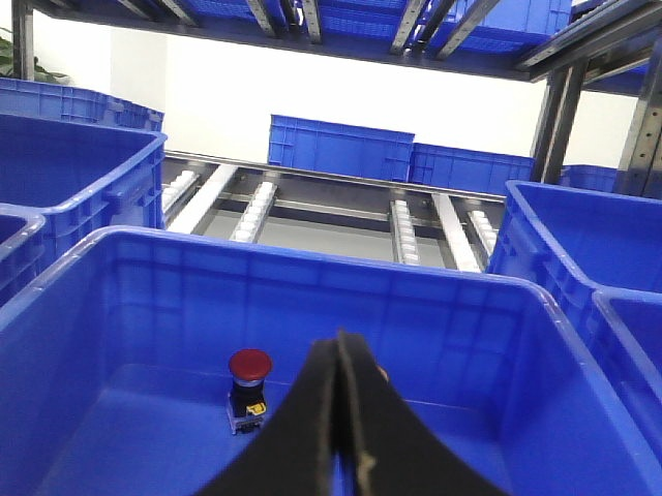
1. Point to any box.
124,311
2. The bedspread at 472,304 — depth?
Can't see any bedspread.
